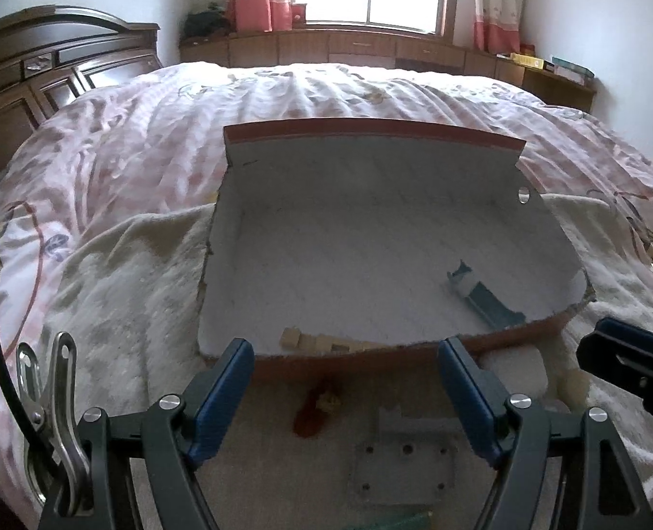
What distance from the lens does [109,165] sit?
0.381 m

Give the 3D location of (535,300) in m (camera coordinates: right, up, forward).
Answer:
(0.182, -0.032, 0.211)

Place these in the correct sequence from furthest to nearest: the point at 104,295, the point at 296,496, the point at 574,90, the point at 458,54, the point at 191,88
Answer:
the point at 458,54
the point at 574,90
the point at 191,88
the point at 104,295
the point at 296,496

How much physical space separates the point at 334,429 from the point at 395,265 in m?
0.136

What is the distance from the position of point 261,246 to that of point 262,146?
3.31 inches

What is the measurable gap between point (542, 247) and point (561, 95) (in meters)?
2.456

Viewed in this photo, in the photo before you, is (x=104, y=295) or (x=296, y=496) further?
(x=104, y=295)

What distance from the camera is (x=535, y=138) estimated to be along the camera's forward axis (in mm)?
389

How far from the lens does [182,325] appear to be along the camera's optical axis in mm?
199

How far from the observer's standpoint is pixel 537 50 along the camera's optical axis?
161.6 cm

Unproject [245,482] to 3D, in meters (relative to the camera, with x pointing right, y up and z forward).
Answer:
(-0.051, -0.128, 0.135)

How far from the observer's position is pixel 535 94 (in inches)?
63.97

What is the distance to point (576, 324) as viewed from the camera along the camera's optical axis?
0.197 metres

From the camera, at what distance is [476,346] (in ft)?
0.511

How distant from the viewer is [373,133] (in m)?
0.219

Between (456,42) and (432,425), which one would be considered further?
(456,42)

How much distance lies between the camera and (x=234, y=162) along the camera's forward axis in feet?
0.743

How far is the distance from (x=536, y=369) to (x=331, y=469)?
0.501 feet

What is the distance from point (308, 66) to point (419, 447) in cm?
137.0

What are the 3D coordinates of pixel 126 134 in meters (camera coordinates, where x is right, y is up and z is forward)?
(-0.389, 0.247, 0.430)

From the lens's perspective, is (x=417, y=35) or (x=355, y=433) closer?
(x=355, y=433)

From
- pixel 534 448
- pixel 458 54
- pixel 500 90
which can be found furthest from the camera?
pixel 458 54

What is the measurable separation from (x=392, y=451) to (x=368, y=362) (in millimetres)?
60
